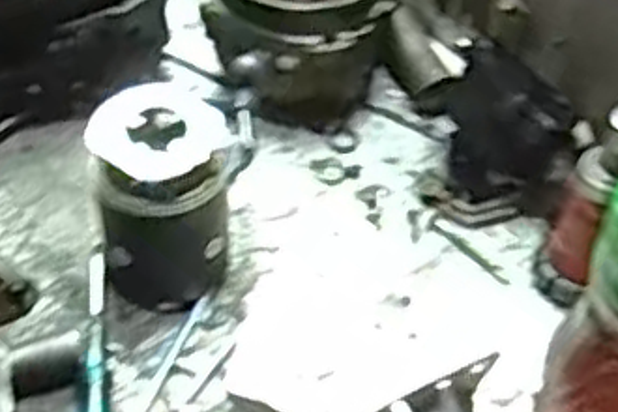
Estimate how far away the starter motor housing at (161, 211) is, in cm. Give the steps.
Edges: (150, 82), (188, 307)
Actual size ≈ 13.7 cm
Size in the image = sqrt((188 - 150)^2 + (307 - 82)^2) = 228 px
Focal length ≈ 1060 px
Depth = focal length * actual size / size in the image = 1060 * 13.7 / 228 = 63.7 cm
